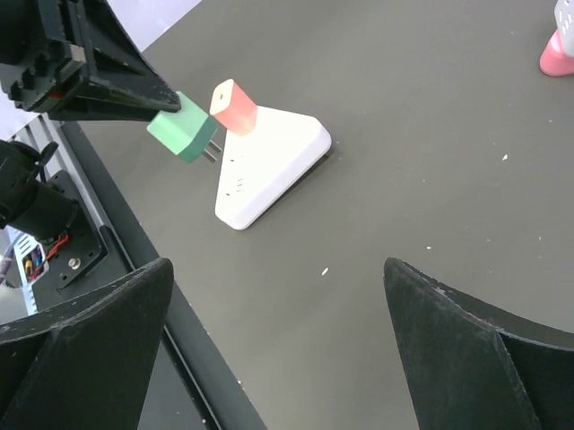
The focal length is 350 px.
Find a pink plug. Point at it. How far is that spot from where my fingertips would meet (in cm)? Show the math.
Where the fingertips would meet: pixel (278, 265), depth ≈ 14.9 cm
Pink plug: pixel (554, 63), depth ≈ 30.9 cm
Forward = object depth − fingertip depth = 30.9 − 14.9 = 16.0 cm
Right of the fingertips ≈ 24.2 cm
Down from the fingertips ≈ -15.8 cm
Straight-line distance = √(forward² + right² + down²) = √(16.0² + 24.2² + (-15.8)²) = 33.0 cm
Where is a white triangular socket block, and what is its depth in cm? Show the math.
Location: (265, 160)
Opposite edges: (216, 200), (304, 115)
Size in the image = √((304 − 216)² + (200 − 115)²) = 122 px
Actual size ≈ 12.1 cm
Depth = focal length × actual size ÷ size in the image = 350 × 12.1 ÷ 122 = 34.7 cm
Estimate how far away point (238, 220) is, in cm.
34.6
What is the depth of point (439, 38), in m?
0.390
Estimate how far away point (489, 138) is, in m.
0.316
